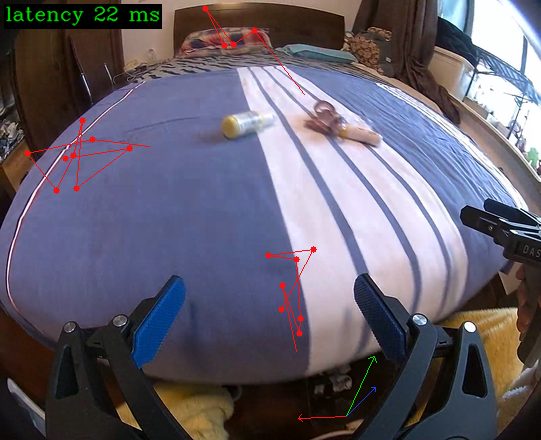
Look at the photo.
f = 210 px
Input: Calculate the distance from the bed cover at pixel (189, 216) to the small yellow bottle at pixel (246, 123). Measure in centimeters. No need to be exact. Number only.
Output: 15
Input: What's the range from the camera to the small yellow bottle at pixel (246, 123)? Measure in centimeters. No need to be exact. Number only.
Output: 25
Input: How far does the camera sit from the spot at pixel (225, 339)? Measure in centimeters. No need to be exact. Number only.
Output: 12
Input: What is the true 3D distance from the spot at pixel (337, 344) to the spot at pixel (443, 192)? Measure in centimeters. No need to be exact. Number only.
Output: 24
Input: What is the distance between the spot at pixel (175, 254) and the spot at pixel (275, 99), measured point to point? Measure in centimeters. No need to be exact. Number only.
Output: 37
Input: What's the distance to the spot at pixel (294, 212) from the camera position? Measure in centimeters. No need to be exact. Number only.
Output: 18
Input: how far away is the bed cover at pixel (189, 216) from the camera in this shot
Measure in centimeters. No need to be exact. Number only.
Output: 17
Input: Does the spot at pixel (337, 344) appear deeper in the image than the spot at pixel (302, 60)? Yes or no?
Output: No.
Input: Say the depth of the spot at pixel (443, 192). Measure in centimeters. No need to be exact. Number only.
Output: 21
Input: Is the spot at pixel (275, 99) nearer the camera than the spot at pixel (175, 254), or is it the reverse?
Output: spot at pixel (175, 254)
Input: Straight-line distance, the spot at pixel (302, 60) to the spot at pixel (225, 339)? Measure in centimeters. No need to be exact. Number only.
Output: 139
